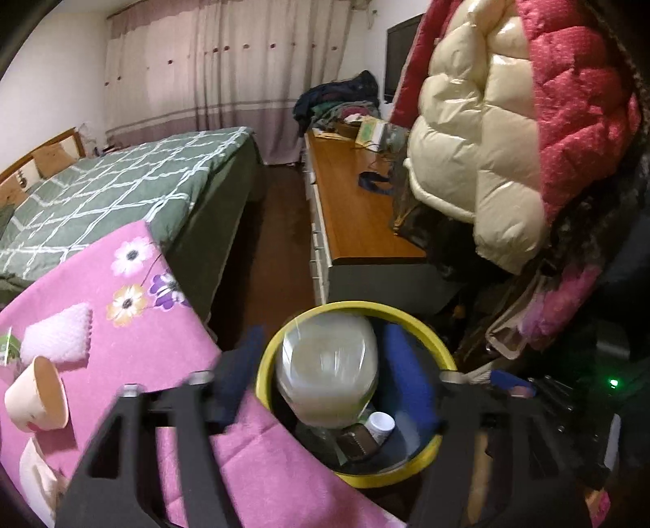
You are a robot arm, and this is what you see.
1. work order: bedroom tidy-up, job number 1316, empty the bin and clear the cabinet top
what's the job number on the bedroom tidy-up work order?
the job number is 1316.
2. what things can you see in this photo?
there's a bed with a green patterned cover, curtains, a wooden-topped cabinet, hanging jackets, a yellow-rimmed bin, a pink flowered cloth and a cup.
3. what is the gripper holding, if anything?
nothing, it's empty
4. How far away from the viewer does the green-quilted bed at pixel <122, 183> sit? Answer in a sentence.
The scene depth at the green-quilted bed at pixel <122, 183> is 986 mm.
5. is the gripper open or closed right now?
the gripper is open, with its two jaws spread well apart.
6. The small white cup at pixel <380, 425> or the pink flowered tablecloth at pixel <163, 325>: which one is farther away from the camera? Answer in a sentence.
Out of the small white cup at pixel <380, 425> and the pink flowered tablecloth at pixel <163, 325>, the one further from the camera is the small white cup.
